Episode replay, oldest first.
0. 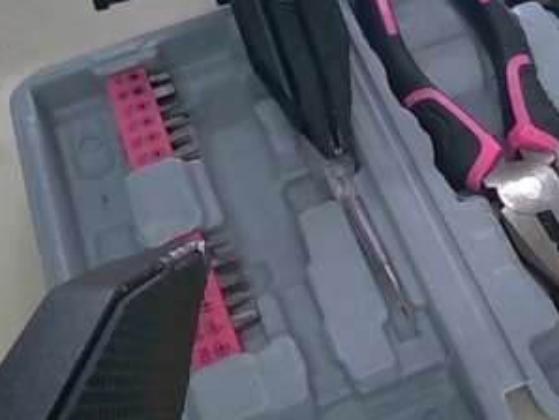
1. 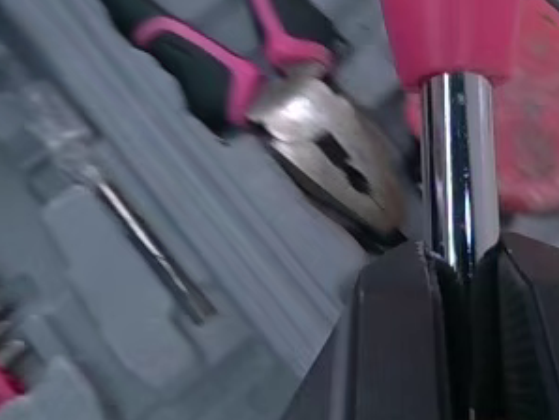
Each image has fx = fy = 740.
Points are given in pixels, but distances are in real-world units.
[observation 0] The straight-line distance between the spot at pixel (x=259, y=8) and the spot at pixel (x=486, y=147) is 9.0 centimetres.
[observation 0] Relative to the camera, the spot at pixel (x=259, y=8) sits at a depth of 25.1 centimetres.
